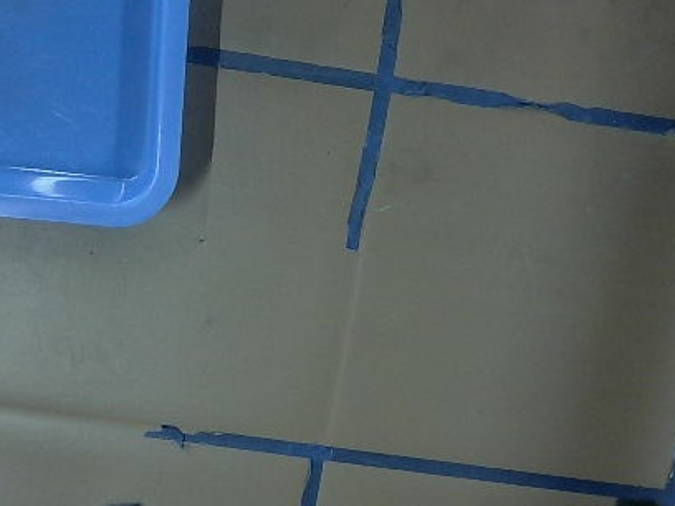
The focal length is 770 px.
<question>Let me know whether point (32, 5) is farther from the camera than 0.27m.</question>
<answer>yes</answer>
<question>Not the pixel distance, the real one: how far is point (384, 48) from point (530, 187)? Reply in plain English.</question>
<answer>The estimated distance from point (530, 187) to point (384, 48) is 0.122m.</answer>
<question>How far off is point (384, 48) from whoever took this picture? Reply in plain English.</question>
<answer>The camera sees point (384, 48) at a depth of 0.447m.</answer>
